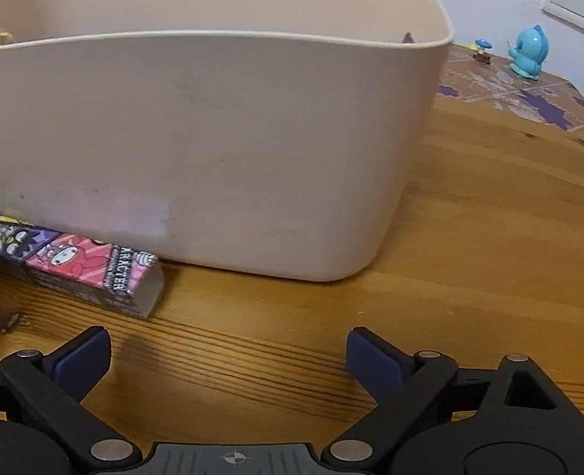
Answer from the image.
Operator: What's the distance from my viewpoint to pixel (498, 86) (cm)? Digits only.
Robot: 39.8
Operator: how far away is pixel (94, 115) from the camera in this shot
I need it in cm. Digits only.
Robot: 11.8
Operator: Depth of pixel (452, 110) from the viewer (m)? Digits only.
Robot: 0.339
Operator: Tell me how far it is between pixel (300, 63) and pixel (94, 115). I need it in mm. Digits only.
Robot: 70
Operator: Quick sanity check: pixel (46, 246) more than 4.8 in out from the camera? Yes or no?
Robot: Yes
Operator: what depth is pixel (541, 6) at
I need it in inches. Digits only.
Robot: 16.4
